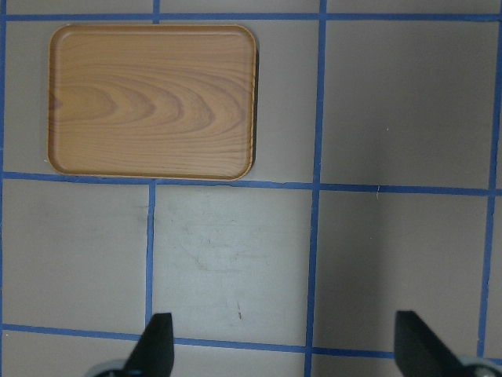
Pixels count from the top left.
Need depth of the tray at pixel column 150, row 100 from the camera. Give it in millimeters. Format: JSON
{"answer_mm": 533}
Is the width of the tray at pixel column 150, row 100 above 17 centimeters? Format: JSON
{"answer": true}
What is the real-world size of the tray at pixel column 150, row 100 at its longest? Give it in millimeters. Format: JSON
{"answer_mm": 309}
